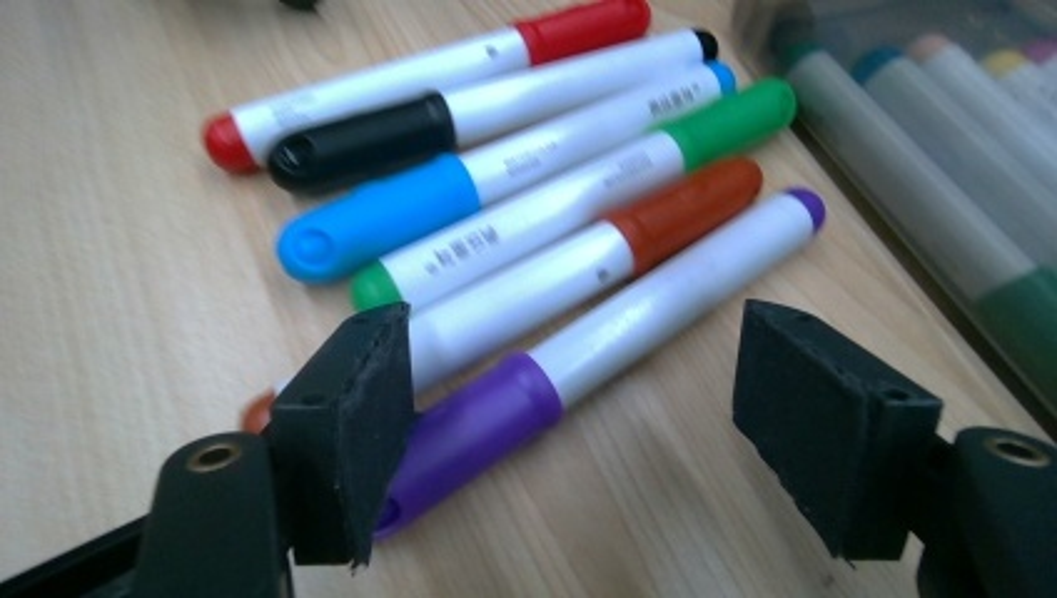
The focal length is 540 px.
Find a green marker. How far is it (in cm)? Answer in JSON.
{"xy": [467, 250], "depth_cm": 12.1}
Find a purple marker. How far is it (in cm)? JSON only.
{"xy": [512, 404], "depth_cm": 10.5}
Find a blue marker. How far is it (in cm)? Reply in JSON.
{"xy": [397, 208], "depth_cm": 12.4}
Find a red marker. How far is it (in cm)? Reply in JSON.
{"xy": [584, 28], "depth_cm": 16.1}
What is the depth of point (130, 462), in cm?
10.9
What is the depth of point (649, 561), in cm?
10.7
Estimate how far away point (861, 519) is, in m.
0.068
